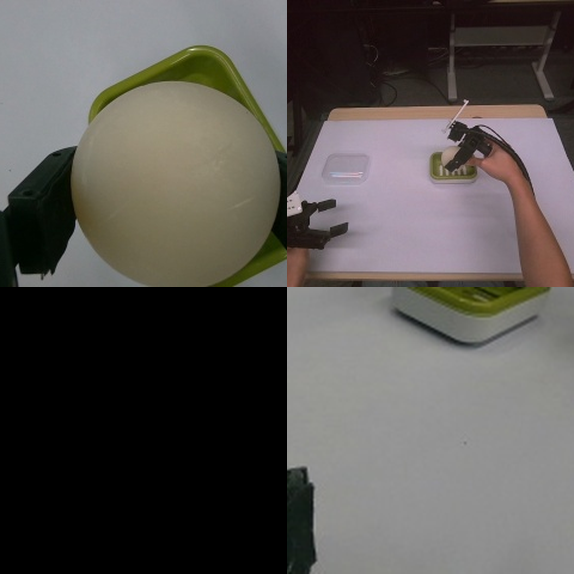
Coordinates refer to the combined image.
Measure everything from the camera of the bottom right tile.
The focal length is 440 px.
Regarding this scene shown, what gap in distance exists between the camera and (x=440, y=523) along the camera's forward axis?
0.694 feet

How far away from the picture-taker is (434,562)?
19.4 centimetres

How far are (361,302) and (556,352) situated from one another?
17.0 centimetres

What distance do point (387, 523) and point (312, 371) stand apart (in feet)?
0.437

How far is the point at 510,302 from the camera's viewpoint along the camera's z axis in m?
0.351

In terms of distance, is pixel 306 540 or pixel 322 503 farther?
pixel 322 503

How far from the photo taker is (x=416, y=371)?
315mm

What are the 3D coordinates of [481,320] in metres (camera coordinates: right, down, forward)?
(0.038, -0.081, 0.335)

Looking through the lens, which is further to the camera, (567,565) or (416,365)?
(416,365)

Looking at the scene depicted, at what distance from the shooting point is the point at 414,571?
7.45 inches

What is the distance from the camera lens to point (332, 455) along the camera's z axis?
238 mm

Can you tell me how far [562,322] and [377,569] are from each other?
32.0 cm

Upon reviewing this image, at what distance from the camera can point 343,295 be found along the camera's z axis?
0.389 m

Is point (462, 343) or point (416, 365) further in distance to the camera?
point (462, 343)

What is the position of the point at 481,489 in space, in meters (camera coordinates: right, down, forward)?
(0.027, 0.032, 0.233)

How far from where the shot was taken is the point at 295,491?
0.284 ft

